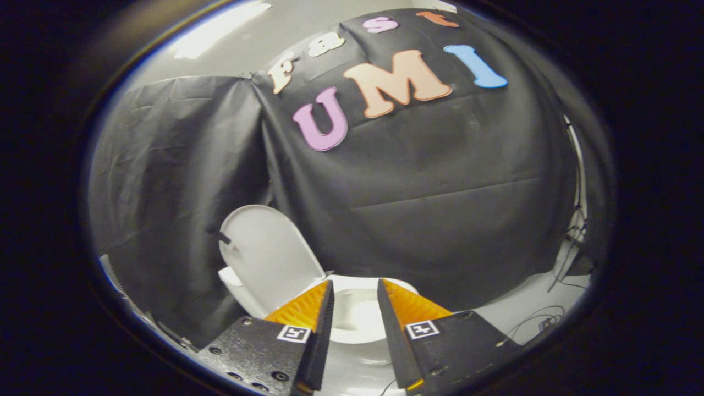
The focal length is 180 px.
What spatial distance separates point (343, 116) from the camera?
634mm

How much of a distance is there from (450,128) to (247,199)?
3.013 ft

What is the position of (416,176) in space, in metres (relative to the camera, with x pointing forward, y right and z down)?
(0.575, 0.200, -0.097)

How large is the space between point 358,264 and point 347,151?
22.34 inches

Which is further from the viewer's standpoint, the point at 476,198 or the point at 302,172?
the point at 302,172

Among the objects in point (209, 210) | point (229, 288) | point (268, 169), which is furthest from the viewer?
point (268, 169)

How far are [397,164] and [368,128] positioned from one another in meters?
0.19

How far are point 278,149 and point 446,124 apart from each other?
2.658ft

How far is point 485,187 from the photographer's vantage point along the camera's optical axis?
1.560ft

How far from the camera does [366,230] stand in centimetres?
71.0

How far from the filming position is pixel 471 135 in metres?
0.45

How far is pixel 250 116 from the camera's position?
2.656 feet

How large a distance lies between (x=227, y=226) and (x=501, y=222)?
3.148 ft

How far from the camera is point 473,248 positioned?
0.54m

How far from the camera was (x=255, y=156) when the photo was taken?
0.81m

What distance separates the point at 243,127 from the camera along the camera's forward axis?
2.522ft

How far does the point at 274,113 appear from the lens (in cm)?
84.2

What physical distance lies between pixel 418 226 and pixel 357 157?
1.230ft

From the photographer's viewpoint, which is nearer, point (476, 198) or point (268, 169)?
point (476, 198)

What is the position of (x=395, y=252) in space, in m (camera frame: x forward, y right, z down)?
(0.678, 0.155, 0.234)

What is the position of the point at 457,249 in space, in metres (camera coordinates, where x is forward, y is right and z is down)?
(0.568, 0.377, 0.209)

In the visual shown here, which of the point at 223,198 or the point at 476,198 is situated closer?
the point at 476,198

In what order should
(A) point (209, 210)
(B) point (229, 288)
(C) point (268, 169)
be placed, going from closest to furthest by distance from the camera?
(B) point (229, 288), (A) point (209, 210), (C) point (268, 169)
